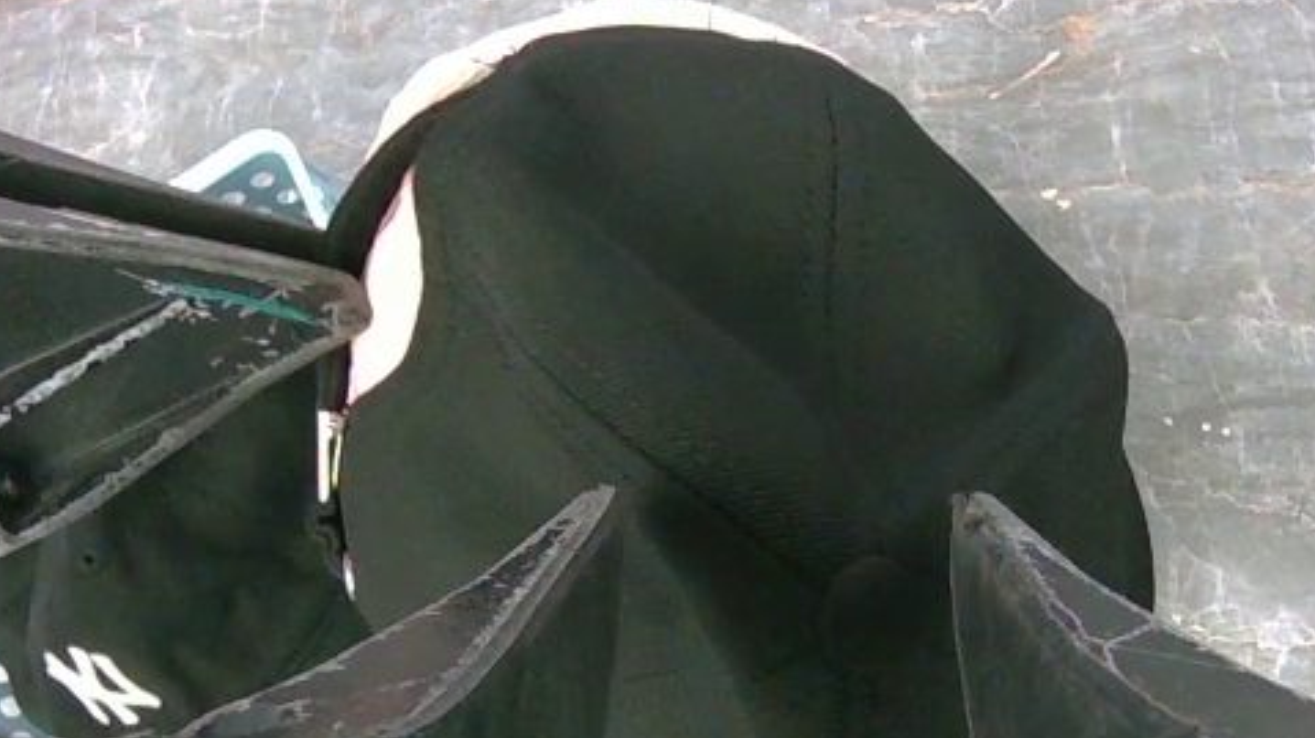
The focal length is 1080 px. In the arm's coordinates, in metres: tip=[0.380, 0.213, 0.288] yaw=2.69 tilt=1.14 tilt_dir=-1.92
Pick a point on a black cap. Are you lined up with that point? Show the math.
Black cap: at (723, 294)
Spot straight below the gripper: (803, 540)
Gap right in the picture ≈ -0.015 m
Gap up in the picture ≈ 0.043 m
Picture right, in the arm's axes = (cos(yaw), sin(yaw)) = (cos(2.69), sin(2.69)) = (-0.900, 0.436)
Picture up, in the arm's axes = (-sin(yaw), cos(yaw)) = (-0.436, -0.900)
Move = gap right * picture right + gap up * picture up = -0.015 * (-0.900, 0.436) + 0.043 * (-0.436, -0.900) = (-0.005, -0.045) m
Target = tip + move = (0.380, 0.213) + (-0.005, -0.045) = (0.375, 0.168) m
Length of the move = sqrt((-0.005)^2 + (-0.045)^2) = 0.045 m
Lined up (within 0.02 m)? 0.045 >= 0.02, so no
